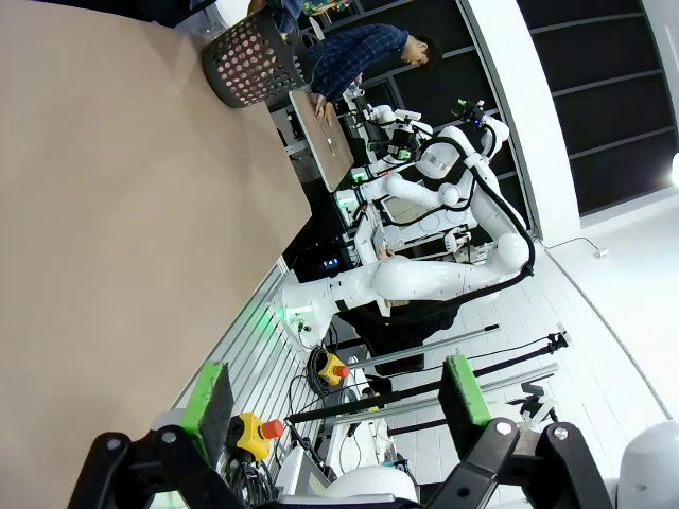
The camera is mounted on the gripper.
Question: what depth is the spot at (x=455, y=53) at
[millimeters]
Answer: It's roughly 3883 millimeters from the lens.

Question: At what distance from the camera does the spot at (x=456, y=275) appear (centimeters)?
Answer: Its depth is about 101.4 centimeters.

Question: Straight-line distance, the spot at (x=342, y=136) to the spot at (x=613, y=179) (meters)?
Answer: My estimate is 3.495 meters.

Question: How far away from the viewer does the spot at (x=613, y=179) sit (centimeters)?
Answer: Roughly 381.1 centimeters from the viewpoint.

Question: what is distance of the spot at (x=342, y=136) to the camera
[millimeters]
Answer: Close to 2826 millimeters.

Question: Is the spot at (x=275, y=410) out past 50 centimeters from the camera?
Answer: Yes

